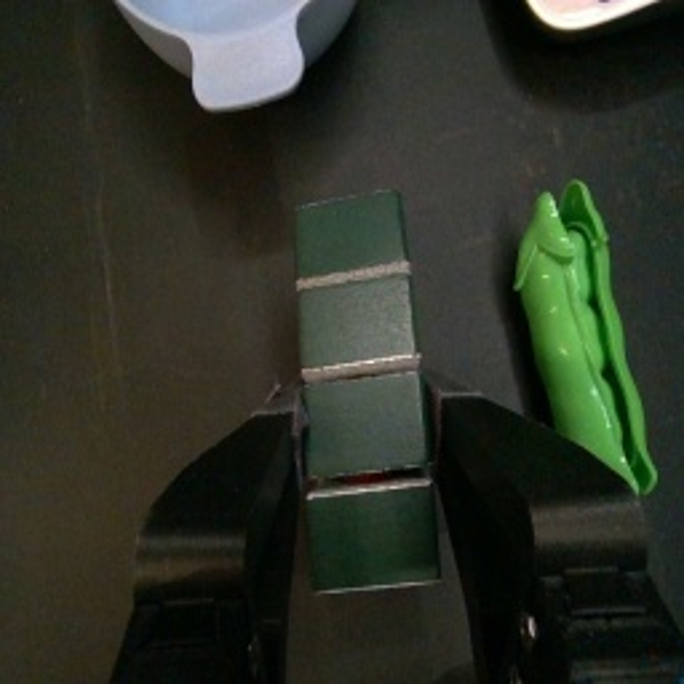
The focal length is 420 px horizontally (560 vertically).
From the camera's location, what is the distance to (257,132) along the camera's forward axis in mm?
175

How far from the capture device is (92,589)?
6.00 inches

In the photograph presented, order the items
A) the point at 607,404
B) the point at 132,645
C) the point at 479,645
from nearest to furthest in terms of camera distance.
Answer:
the point at 132,645 < the point at 479,645 < the point at 607,404

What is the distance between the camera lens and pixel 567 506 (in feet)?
0.239

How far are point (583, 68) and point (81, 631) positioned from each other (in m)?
0.256

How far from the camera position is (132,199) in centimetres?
17.4

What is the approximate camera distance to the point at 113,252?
0.171 m

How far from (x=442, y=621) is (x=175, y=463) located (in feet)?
0.349

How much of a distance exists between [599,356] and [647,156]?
0.072 metres

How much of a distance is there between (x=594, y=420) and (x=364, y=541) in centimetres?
8.4

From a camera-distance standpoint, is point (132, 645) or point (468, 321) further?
point (468, 321)

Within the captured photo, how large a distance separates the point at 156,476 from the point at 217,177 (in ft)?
0.303

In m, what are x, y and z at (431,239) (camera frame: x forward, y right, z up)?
(0.166, 0.034, 0.030)

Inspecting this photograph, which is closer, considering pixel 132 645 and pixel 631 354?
pixel 132 645

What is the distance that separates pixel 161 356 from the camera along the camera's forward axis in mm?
163

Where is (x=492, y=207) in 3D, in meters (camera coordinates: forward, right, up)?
(0.166, 0.059, 0.040)

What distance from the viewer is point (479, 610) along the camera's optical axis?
10.2cm

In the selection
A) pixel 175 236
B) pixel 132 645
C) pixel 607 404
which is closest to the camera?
pixel 132 645

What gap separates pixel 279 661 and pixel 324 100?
15.4cm

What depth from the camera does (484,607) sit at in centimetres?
10.1

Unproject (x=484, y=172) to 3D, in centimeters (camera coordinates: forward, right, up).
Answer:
(16.8, 5.7, 5.1)

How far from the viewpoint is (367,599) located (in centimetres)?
14.9

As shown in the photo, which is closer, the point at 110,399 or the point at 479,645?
the point at 479,645
